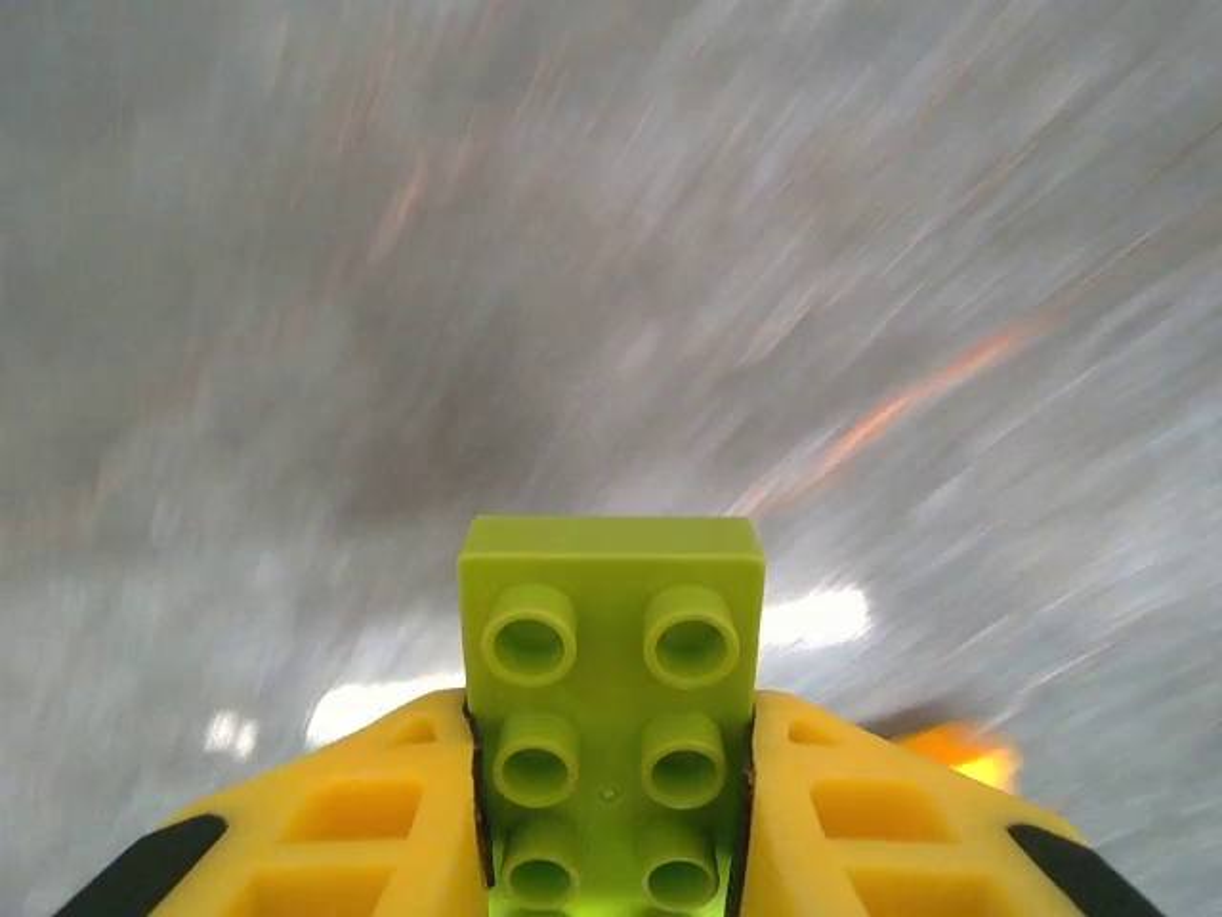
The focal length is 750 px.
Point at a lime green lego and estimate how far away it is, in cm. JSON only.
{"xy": [608, 629], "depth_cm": 7.9}
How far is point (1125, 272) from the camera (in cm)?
17.4
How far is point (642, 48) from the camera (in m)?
0.14
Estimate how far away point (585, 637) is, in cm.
7.9
